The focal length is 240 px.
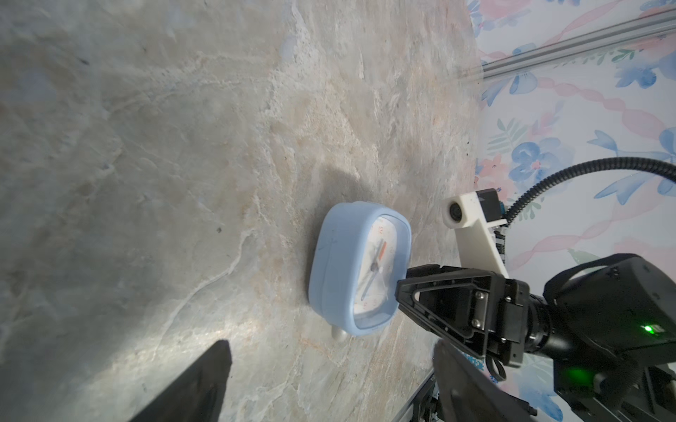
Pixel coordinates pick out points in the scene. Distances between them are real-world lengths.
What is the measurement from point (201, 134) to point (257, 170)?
1.38 inches

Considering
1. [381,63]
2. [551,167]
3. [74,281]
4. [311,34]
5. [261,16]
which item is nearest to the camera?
[74,281]

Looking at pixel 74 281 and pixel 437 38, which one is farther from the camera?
pixel 437 38

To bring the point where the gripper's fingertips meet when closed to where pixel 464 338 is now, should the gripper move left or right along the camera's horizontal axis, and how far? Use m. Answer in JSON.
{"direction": "right", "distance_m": 0.105}

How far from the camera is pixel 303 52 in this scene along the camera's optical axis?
16.6 centimetres

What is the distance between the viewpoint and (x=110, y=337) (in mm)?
97

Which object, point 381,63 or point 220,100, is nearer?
point 220,100

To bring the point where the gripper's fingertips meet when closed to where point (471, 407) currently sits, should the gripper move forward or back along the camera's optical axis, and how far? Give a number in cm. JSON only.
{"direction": "back", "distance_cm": 2.5}

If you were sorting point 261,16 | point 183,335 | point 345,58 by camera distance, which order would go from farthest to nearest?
point 345,58 > point 261,16 > point 183,335

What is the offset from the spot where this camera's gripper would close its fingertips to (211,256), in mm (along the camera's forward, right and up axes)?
(31, -65, 30)

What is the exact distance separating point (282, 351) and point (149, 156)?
138 millimetres

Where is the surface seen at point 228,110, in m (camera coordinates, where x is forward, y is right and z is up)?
(0.128, -0.057, 0.053)

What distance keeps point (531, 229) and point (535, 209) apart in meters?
0.05

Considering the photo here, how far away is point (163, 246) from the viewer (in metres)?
0.11

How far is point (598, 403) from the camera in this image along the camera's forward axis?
0.659ft

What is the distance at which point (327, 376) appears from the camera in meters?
0.21

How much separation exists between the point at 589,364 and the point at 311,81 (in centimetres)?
32.8

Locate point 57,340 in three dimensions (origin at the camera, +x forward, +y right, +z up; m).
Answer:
(0.086, -0.101, -0.043)

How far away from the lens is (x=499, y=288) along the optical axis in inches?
7.64

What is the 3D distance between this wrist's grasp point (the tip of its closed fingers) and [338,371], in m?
0.15

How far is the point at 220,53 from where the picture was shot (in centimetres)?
12.3

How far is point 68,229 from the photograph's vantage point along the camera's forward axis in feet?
0.28

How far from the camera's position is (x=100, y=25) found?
0.09 metres

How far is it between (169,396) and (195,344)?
0.216ft

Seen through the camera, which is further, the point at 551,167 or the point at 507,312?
the point at 551,167

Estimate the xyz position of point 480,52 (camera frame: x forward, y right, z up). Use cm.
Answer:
(66.5, 41.5, 43.2)

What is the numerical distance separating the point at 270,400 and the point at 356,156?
193 millimetres
